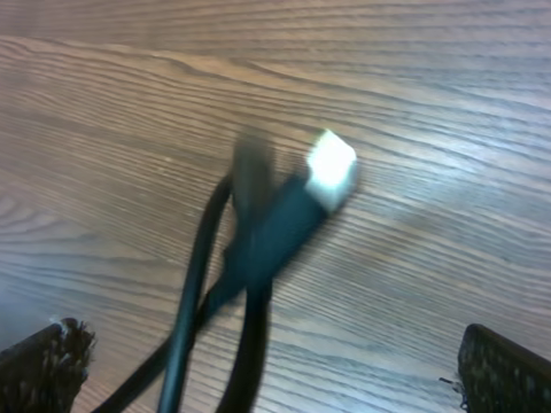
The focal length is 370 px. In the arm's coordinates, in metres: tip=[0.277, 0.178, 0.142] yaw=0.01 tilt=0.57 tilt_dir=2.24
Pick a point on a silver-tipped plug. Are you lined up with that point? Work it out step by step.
Silver-tipped plug: at (333, 158)
Going straight down, the gripper lands at: (369, 263)
Gap right in the image: about -0.024 m
Gap up in the image: about 0.067 m
Image right, in the arm's axes = (cos(yaw), sin(yaw)) = (cos(0.01), sin(0.01)) = (1.000, 0.010)
Image up, in the arm's axes = (-sin(yaw), cos(yaw)) = (-0.010, 1.000)
Move = gap right * image right + gap up * image up = -0.024 * (1.000, 0.010) + 0.067 * (-0.010, 1.000) = (-0.025, 0.067) m
Goal = tip + move = (0.277, 0.178) + (-0.025, 0.067) = (0.252, 0.245) m
Distance to move = sqrt((-0.025)^2 + 0.067^2) = 0.072 m
Lined up (within 0.02 m)? 0.072 >= 0.02, so no
